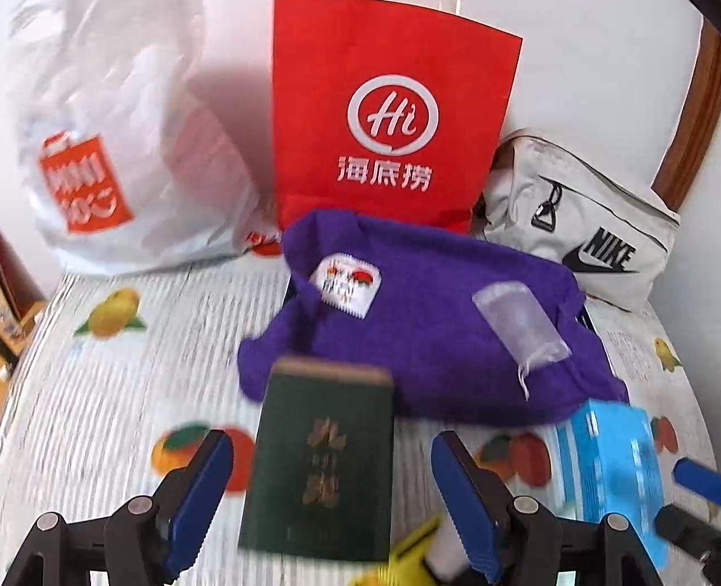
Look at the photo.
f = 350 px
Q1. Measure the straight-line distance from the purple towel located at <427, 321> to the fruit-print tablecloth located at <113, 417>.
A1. I'd say 29.6 cm.

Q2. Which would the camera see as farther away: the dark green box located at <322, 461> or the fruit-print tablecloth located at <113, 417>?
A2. The farther one is the fruit-print tablecloth.

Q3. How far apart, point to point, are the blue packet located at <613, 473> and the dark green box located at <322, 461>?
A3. roughly 22.4 cm

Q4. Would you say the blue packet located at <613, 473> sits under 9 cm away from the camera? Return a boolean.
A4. False

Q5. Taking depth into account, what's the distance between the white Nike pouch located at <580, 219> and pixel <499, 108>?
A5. About 18.0 cm, straight-line.

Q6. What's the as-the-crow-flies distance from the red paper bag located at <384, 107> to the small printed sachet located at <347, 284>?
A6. Somewhere around 17.9 cm.

